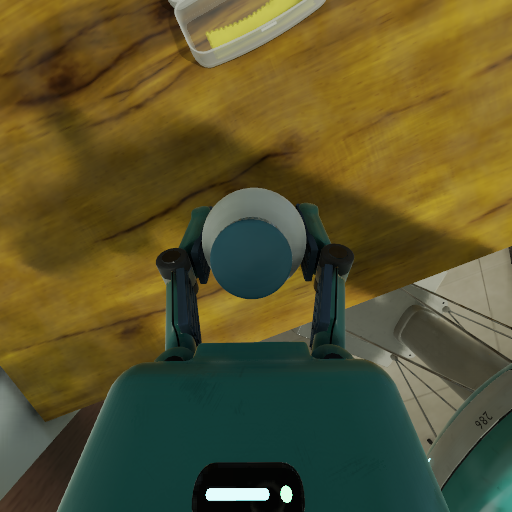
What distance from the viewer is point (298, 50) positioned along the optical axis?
9.39 inches

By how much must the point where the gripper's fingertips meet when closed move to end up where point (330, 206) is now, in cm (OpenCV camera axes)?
(9.4, -4.8, 14.0)

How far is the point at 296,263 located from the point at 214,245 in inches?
1.88

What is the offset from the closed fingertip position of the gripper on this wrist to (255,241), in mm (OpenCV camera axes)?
(0, 10, -66)

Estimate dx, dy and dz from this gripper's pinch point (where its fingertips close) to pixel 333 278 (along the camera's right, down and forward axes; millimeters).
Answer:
(33, 24, -45)

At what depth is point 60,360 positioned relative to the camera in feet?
1.08

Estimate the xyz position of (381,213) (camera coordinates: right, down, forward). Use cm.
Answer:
(15.9, -5.4, 27.7)

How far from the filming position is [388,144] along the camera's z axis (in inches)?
10.18

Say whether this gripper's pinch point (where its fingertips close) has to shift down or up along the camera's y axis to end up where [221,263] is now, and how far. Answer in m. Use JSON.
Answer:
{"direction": "down", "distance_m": 0.017}

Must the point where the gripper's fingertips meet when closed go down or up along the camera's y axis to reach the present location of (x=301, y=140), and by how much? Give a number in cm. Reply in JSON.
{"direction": "up", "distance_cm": 12.2}

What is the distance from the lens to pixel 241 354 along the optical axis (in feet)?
0.20

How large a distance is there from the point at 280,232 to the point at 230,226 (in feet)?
0.05

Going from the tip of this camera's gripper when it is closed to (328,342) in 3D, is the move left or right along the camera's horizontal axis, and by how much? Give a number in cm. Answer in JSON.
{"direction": "right", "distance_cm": 2.7}

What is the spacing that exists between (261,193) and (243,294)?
0.159 feet

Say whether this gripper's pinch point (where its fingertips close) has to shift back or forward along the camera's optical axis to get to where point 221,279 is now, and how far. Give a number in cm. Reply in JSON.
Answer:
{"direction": "back", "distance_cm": 6.3}

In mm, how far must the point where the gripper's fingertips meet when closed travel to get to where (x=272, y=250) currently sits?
67

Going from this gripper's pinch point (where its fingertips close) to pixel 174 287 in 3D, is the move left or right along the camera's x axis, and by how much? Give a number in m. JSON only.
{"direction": "left", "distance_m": 0.033}

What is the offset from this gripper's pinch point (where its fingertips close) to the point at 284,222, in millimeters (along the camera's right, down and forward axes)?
(13, 0, -42)

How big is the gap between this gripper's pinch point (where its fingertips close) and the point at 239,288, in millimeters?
68

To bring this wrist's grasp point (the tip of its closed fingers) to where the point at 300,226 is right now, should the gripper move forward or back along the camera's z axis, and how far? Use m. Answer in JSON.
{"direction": "back", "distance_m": 0.034}
